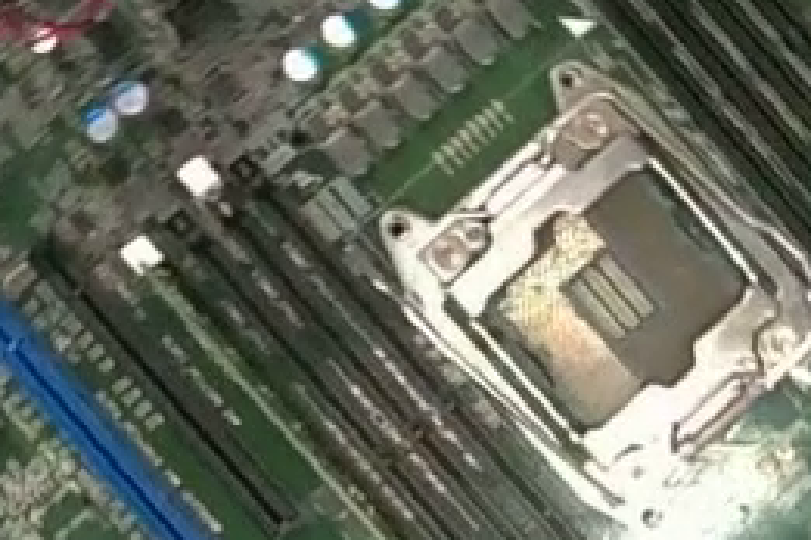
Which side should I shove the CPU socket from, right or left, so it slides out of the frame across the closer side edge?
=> left
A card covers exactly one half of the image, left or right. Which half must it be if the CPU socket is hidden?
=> right
